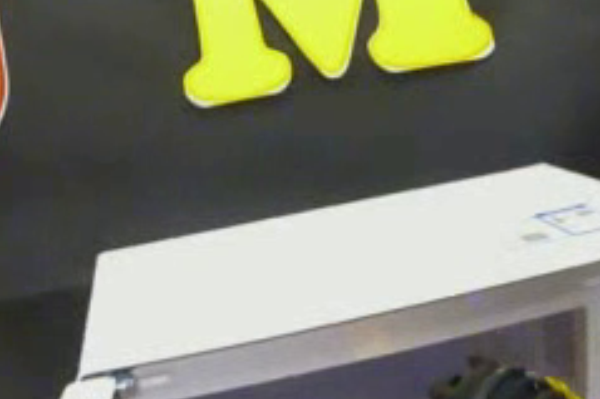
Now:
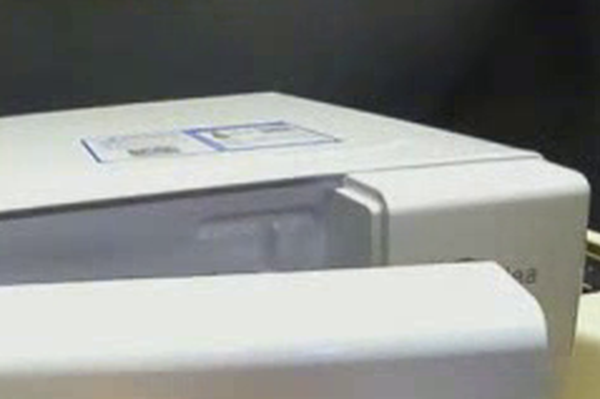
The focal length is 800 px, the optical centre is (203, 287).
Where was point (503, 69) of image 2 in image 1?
out of view
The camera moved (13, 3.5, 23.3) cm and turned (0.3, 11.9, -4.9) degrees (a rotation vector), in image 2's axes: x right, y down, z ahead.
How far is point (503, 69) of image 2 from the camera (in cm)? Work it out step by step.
In image 1: out of view, so can't triangulate
Depth by eye ≈ 68.2 cm
